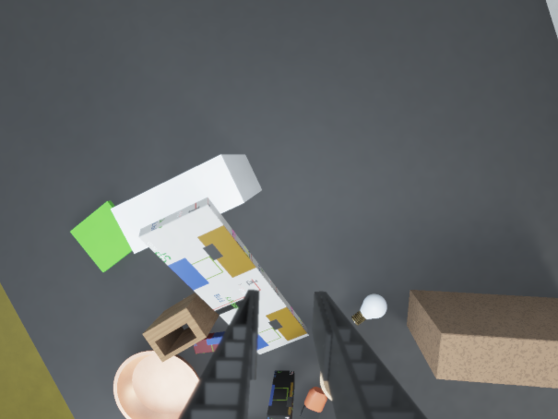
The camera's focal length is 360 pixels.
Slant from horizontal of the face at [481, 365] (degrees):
0
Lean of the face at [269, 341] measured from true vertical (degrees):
57
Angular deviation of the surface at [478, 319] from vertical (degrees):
0
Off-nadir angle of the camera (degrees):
10
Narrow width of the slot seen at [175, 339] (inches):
0.8
